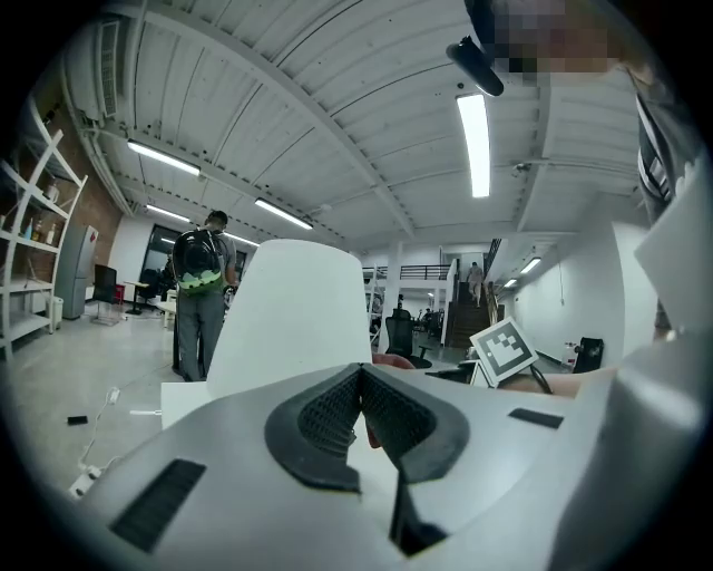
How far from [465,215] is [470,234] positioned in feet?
1.277

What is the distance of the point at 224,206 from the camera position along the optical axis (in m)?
3.162

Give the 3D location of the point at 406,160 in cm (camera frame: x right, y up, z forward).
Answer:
(60.3, 151.5, 177.3)

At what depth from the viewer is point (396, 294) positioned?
337.2 centimetres

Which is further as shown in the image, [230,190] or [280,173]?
[230,190]

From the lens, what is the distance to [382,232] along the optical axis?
3817 mm

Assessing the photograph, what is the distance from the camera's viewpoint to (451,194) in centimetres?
218.6

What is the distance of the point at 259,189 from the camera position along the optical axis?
2602 millimetres

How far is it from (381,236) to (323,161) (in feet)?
7.204

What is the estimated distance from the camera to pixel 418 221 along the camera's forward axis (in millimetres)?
3122

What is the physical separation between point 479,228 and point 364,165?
2356 millimetres

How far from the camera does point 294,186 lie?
254.6cm

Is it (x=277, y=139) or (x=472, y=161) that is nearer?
(x=472, y=161)

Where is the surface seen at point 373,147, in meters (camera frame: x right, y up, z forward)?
(0.193, 1.587, 1.669)

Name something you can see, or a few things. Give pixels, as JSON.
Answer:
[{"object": "backpack", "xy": [198, 258]}, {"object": "shade", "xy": [293, 325]}]

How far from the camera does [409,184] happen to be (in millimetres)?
2194

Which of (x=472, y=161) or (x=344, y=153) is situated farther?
(x=344, y=153)

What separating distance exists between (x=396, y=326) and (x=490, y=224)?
8.279 feet
